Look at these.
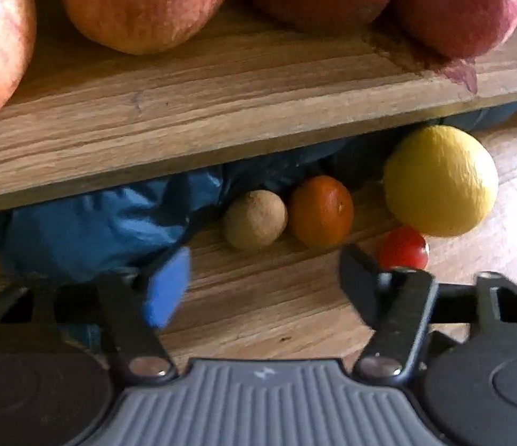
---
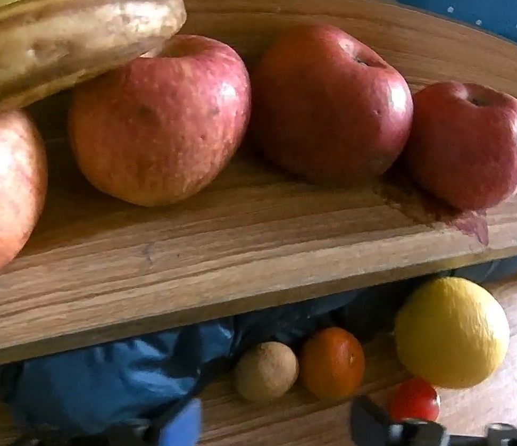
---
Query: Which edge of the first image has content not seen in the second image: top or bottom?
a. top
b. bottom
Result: b. bottom
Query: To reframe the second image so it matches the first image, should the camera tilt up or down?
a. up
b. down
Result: b. down
